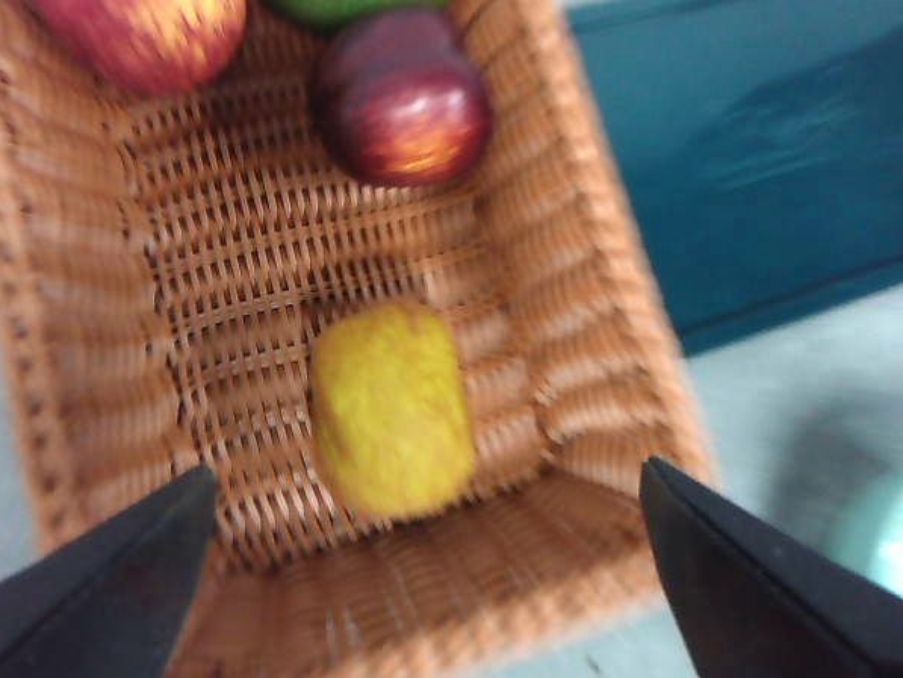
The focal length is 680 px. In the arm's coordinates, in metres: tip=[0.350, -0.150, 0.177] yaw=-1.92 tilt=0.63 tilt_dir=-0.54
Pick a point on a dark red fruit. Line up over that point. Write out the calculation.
Dark red fruit: at (401, 96)
Where the gripper would land: (395, 488)
Gap right in the image ≈ 0.000 m
Gap up in the image ≈ 0.126 m
Image right, in the arm's axes = (cos(yaw), sin(yaw)) = (cos(-1.92), sin(-1.92)) = (-0.342, -0.940)
Image up, in the arm's axes = (-sin(yaw), cos(yaw)) = (0.940, -0.342)
Move = gap right * image right + gap up * image up = 0.000 * (-0.342, -0.940) + 0.126 * (0.940, -0.342) = (0.118, -0.043) m
Goal = tip + move = (0.350, -0.150) + (0.118, -0.043) = (0.468, -0.193) m
Length of the move = sqrt(0.118^2 + (-0.043)^2) = 0.126 m
Lined up before moving (within 0.02 m)? 0.126 >= 0.02, so no
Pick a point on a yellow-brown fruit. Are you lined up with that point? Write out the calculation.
Yellow-brown fruit: at (389, 406)
Where the gripper would land: (395, 488)
Gap right in the image ≈ -0.003 m
Gap up in the image ≈ 0.025 m
Image right, in the arm's axes = (cos(yaw), sin(yaw)) = (cos(-1.92), sin(-1.92)) = (-0.342, -0.940)
Image up, in the arm's axes = (-sin(yaw), cos(yaw)) = (0.940, -0.342)
Move = gap right * image right + gap up * image up = -0.003 * (-0.342, -0.940) + 0.025 * (0.940, -0.342) = (0.025, -0.006) m
Goal = tip + move = (0.350, -0.150) + (0.025, -0.006) = (0.375, -0.156) m
Length of the move = sqrt(0.025^2 + (-0.006)^2) = 0.026 m
Lined up (within 0.02 m)? 0.026 >= 0.02, so no
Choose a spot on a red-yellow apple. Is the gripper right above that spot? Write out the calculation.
Red-yellow apple: at (132, 5)
Where the gripper would land: (395, 488)
Gap right in the image ≈ -0.085 m
Gap up in the image ≈ 0.145 m
Image right, in the arm's axes = (cos(yaw), sin(yaw)) = (cos(-1.92), sin(-1.92)) = (-0.342, -0.940)
Image up, in the arm's axes = (-sin(yaw), cos(yaw)) = (0.940, -0.342)
Move = gap right * image right + gap up * image up = -0.085 * (-0.342, -0.940) + 0.145 * (0.940, -0.342) = (0.165, 0.030) m
Goal = tip + move = (0.350, -0.150) + (0.165, 0.030) = (0.515, -0.120) m
Length of the move = sqrt(0.165^2 + 0.030^2) = 0.168 m
Lined up (within 0.02 m)? 0.168 >= 0.02, so no
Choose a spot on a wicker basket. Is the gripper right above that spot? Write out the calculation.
Wicker basket: at (540, 330)
Where the gripper would land: (395, 488)
Gap right in the image ≈ 0.058 m
Gap up in the image ≈ 0.058 m
Image right, in the arm's axes = (cos(yaw), sin(yaw)) = (cos(-1.92), sin(-1.92)) = (-0.342, -0.940)
Image up, in the arm's axes = (-sin(yaw), cos(yaw)) = (0.940, -0.342)
Move = gap right * image right + gap up * image up = 0.058 * (-0.342, -0.940) + 0.058 * (0.940, -0.342) = (0.035, -0.074) m
Goal = tip + move = (0.350, -0.150) + (0.035, -0.074) = (0.385, -0.224) m
Length of the move = sqrt(0.035^2 + (-0.074)^2) = 0.082 m
Lined up (within 0.02 m)? 0.082 >= 0.02, so no
